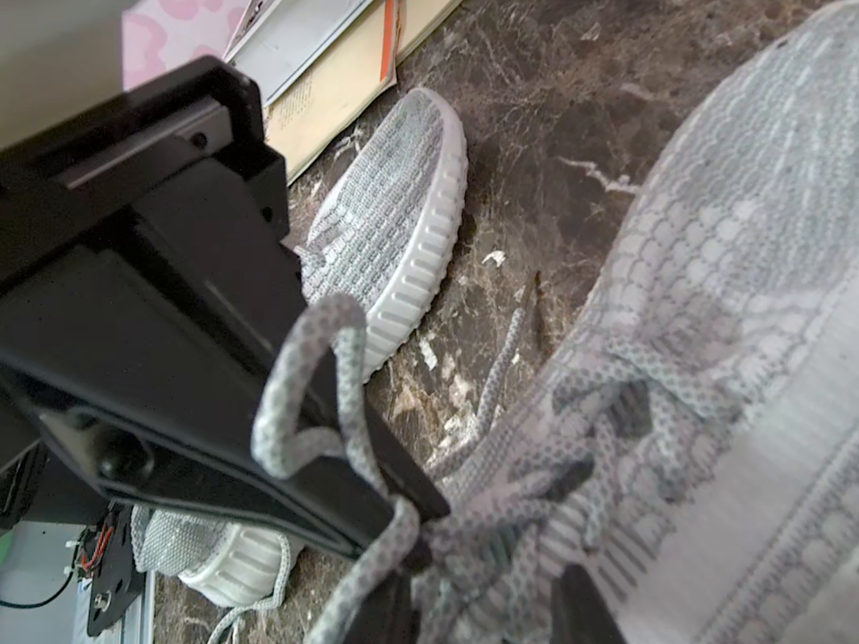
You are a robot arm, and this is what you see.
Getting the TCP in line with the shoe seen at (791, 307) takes 6.8 centimetres right and 3.3 centimetres up.
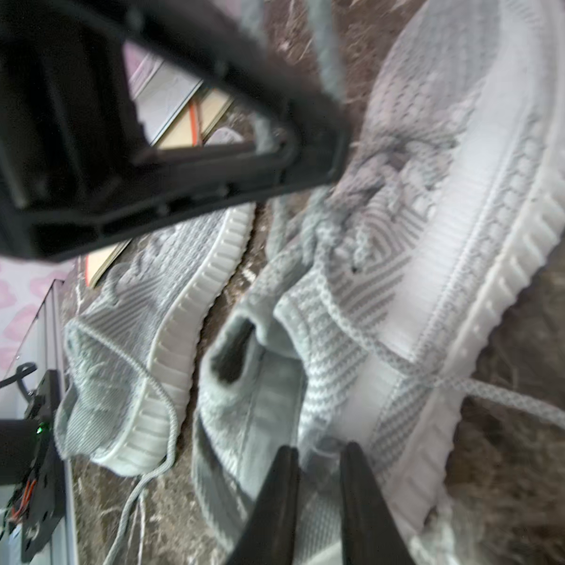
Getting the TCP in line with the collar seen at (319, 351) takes 0.1 centimetres right and 2.9 centimetres up.
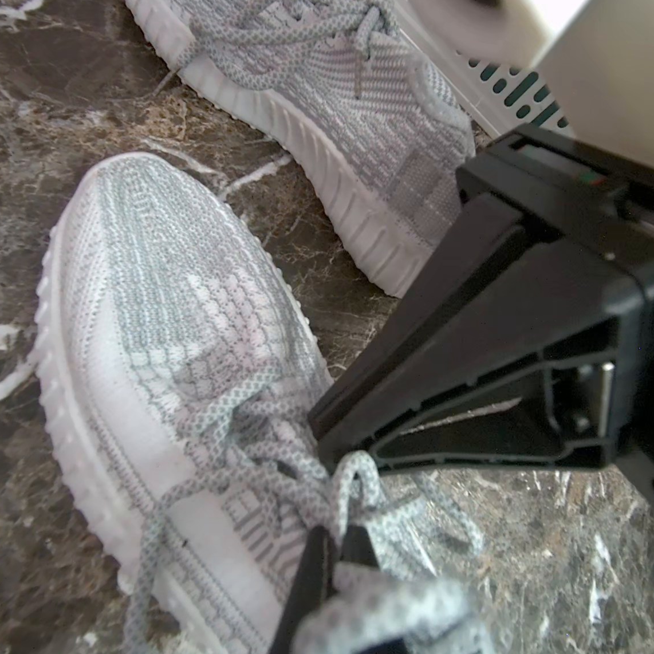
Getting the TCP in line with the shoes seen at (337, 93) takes 0.0 centimetres left and 9.8 centimetres up.
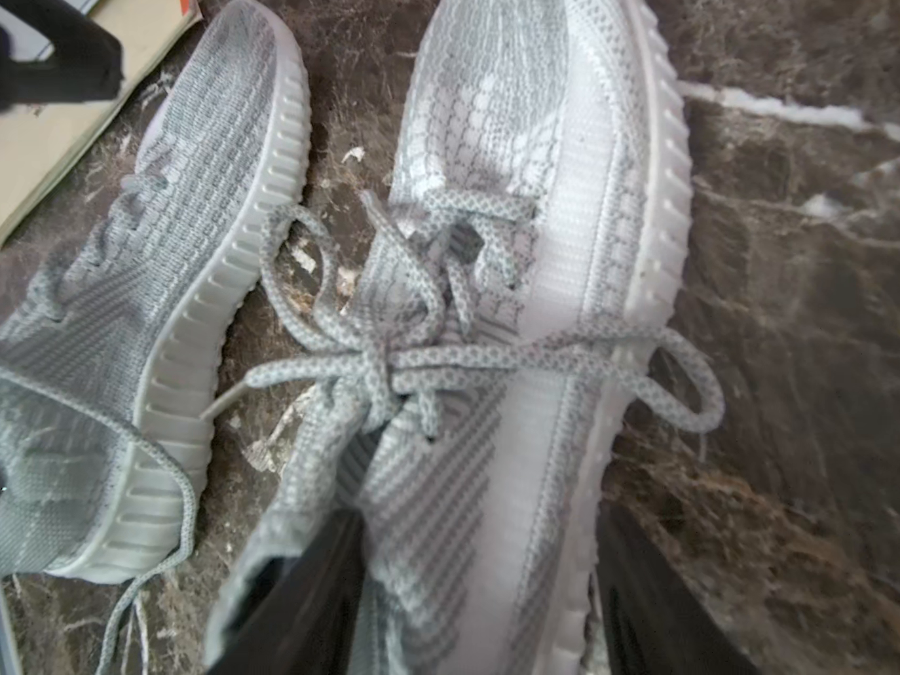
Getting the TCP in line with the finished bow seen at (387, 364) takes 1.9 centimetres left and 3.2 centimetres up.
